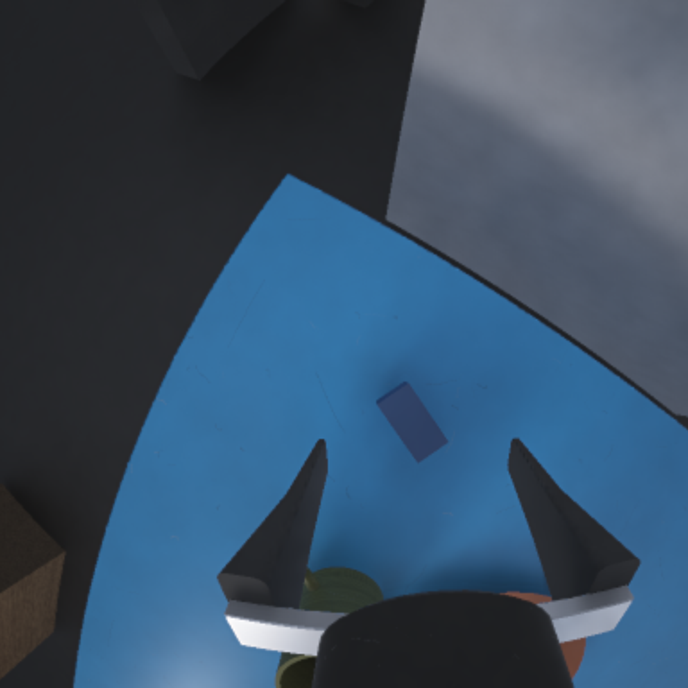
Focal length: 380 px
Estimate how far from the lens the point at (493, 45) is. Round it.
Roughly 30 cm from the viewpoint.
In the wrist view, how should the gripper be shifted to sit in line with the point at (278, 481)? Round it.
I'd say 10 cm to the left and 8 cm down.
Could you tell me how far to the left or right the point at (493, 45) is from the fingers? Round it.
Around 9 cm to the right.
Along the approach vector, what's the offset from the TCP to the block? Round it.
Approx. 8 cm.
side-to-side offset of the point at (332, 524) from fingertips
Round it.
Close to 6 cm to the left.
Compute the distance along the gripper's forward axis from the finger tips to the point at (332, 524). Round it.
Close to 7 cm.
